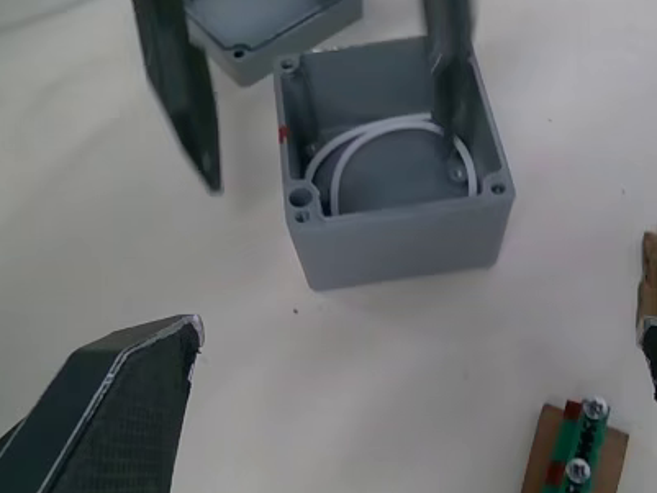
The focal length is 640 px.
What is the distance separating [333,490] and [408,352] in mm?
52

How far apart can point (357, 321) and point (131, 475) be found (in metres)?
0.154

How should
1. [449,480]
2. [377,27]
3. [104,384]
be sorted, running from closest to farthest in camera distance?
[104,384] < [449,480] < [377,27]

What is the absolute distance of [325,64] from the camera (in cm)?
23.8

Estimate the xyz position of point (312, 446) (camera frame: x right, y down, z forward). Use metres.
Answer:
(-0.005, 0.064, 0.202)

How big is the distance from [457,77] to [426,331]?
0.086 m

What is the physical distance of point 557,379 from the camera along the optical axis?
0.199m

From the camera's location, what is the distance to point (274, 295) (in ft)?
0.769

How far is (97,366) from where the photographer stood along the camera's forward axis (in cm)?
7.6

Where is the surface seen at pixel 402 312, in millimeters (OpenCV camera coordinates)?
(26, 23, 225)

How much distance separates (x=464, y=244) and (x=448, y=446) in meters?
0.066

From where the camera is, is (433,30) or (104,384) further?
(433,30)

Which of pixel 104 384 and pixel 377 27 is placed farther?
pixel 377 27

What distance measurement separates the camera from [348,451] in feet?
0.655

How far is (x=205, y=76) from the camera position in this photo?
20.5cm

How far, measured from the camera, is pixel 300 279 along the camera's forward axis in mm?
237

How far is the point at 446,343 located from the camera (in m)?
0.214

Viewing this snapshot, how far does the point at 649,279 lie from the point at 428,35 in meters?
0.112

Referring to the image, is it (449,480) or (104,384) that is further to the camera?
(449,480)

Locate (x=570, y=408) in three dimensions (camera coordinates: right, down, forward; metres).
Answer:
(0.076, 0.050, 0.191)

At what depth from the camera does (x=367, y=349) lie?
0.218 metres

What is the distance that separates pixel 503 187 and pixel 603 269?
2.19 inches

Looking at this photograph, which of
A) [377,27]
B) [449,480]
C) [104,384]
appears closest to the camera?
[104,384]
